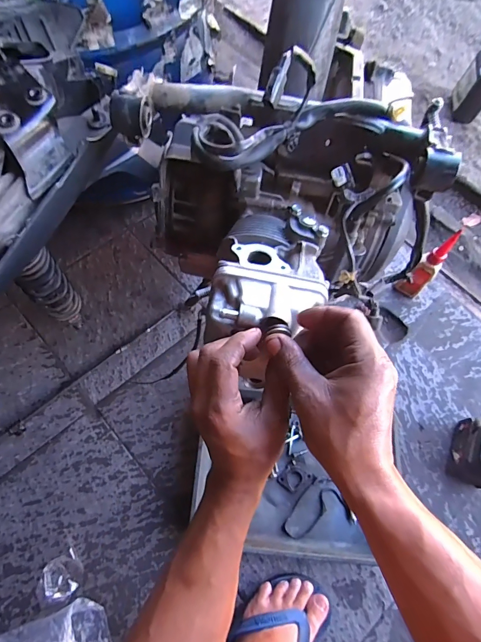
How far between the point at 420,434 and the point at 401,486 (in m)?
0.505

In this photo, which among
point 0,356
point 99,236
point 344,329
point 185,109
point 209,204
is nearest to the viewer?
point 344,329

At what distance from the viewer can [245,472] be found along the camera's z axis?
0.285 metres

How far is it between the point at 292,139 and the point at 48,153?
0.256m

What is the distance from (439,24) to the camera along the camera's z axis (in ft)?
4.446

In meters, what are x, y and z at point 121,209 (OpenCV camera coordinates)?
(-0.280, -0.254, 0.853)

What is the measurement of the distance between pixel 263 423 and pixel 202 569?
0.134m

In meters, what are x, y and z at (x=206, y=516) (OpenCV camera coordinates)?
(-0.030, 0.172, 0.293)

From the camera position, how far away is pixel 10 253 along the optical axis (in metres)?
0.381

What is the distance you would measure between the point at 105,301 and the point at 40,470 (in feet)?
1.154

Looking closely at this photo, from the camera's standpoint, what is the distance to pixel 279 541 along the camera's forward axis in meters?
0.573

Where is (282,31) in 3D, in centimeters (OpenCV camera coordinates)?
(5.1, -35.2, 48.2)

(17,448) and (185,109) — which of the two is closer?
(185,109)

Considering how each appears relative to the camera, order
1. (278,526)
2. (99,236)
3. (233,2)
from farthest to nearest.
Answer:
(233,2) → (99,236) → (278,526)

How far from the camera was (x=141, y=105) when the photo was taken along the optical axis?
34.9cm

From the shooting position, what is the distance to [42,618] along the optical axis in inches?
19.56

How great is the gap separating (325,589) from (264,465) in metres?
0.432

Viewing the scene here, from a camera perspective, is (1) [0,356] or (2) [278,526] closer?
(2) [278,526]

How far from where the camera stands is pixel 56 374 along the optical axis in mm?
676

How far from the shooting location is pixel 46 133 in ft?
1.275

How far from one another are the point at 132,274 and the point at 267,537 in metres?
0.594

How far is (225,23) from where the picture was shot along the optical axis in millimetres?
1286
